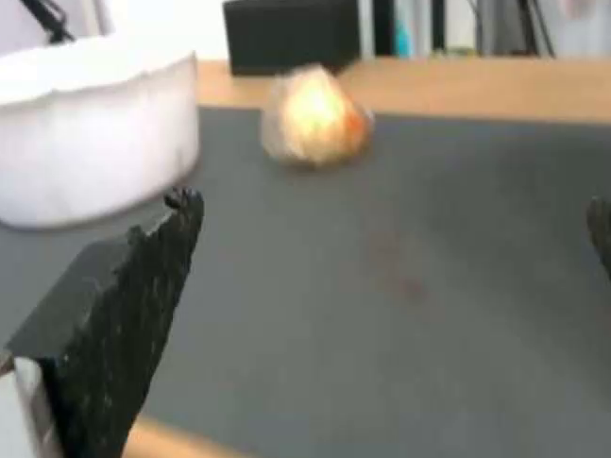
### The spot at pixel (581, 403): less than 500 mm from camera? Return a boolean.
true

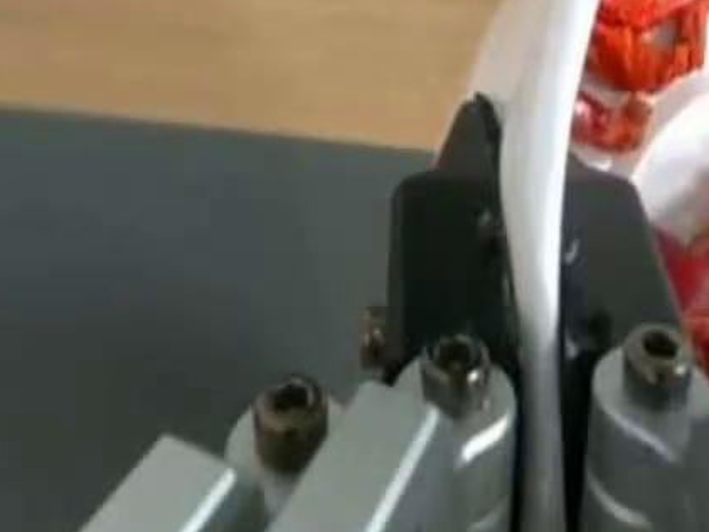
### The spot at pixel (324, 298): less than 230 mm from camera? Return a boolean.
false

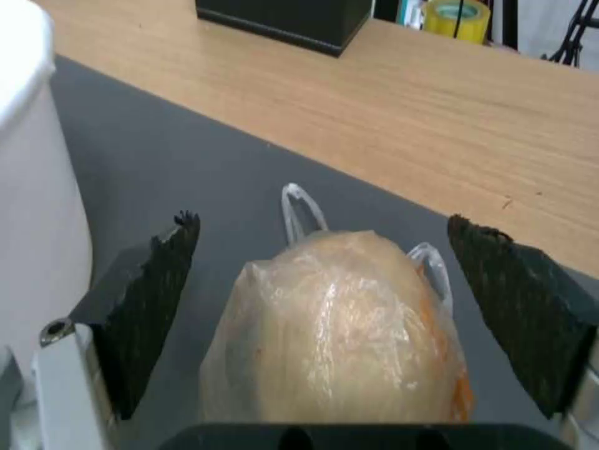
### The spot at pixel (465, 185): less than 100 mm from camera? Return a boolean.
false

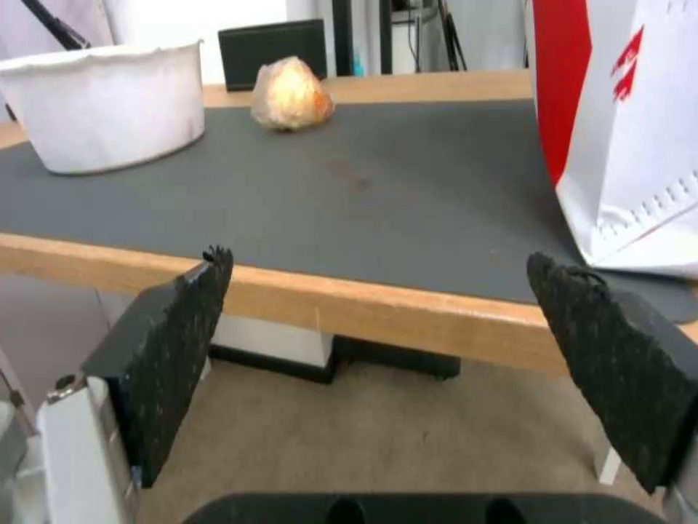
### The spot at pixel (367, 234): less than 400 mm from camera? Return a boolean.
true

